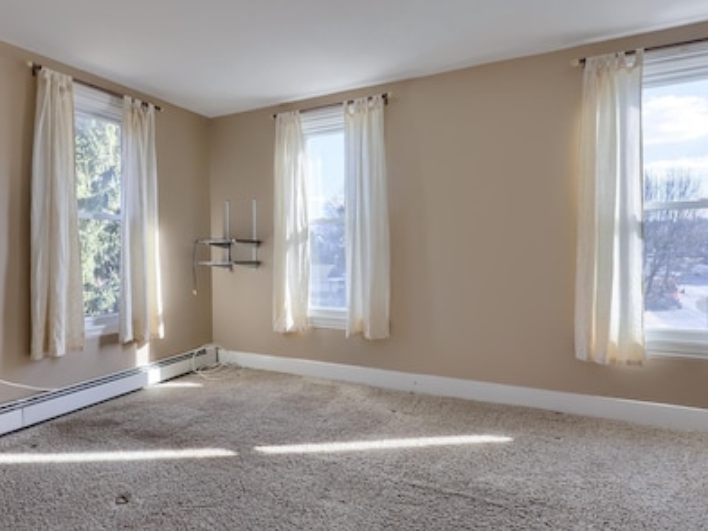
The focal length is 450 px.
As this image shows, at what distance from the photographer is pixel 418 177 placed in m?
3.65

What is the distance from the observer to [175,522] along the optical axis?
5.97ft

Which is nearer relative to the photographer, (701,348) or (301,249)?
(701,348)

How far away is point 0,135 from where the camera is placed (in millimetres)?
2585

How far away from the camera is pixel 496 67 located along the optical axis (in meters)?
3.40

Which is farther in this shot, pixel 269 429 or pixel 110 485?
pixel 269 429

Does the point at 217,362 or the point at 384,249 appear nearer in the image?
the point at 384,249

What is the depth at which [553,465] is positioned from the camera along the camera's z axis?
2.52 meters

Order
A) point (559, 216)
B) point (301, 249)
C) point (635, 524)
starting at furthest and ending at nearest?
point (301, 249), point (559, 216), point (635, 524)

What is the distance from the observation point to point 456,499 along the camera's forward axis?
84.0 inches

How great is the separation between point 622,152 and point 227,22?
2.55m

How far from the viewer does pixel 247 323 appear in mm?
4309

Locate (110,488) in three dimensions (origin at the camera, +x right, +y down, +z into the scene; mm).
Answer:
(-1165, 1060, 2046)

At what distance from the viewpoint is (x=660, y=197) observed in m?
3.09

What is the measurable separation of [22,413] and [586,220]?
12.6 feet

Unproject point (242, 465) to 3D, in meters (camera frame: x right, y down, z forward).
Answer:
(-0.60, 1.05, 2.35)

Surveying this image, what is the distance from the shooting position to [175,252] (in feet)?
13.0

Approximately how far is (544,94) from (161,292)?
10.9 feet

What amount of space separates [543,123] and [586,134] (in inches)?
11.2

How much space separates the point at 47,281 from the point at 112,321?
69cm

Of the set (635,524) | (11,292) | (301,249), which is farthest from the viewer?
(301,249)

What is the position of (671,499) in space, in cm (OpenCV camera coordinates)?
(138, 104, 224)

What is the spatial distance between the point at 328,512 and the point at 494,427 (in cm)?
141
